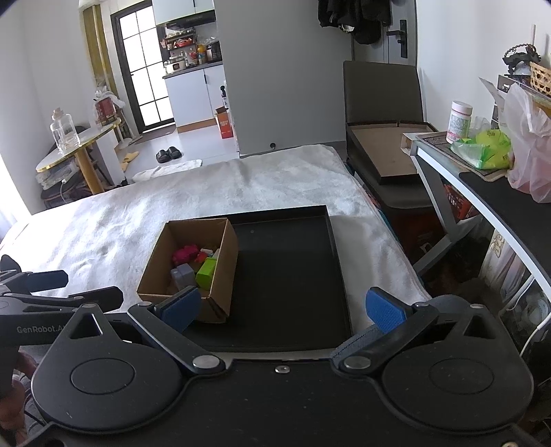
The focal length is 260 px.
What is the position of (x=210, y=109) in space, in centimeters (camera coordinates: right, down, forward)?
(-86.1, -139.0, 277.8)

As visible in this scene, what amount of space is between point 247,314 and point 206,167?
0.69 meters

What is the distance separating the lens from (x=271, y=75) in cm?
159.4

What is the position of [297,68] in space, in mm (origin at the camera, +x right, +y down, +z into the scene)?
(112, -1117, 1581)

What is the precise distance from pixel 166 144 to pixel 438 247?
284.8 centimetres

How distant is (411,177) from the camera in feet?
2.46

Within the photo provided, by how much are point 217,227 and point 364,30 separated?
1.38 m

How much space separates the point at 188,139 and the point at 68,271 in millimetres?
2365

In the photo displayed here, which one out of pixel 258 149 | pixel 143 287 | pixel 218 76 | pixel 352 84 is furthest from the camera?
pixel 218 76

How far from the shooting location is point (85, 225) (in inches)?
31.12

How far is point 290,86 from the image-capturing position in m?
1.66

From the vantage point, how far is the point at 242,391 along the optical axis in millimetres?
47

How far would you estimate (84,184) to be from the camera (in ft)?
4.75

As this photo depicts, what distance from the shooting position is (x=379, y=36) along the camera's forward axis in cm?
110.5

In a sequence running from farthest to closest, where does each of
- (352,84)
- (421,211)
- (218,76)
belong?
1. (218,76)
2. (352,84)
3. (421,211)

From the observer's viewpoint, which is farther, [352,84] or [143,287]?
[352,84]

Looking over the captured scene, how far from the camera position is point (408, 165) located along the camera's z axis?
2.713 ft

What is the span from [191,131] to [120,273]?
268.9cm

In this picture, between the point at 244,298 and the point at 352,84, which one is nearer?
the point at 244,298

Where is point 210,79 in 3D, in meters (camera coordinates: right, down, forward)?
(-0.817, -1.683, 2.528)

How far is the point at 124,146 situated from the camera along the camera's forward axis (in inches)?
112.46

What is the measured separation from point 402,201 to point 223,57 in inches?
59.70
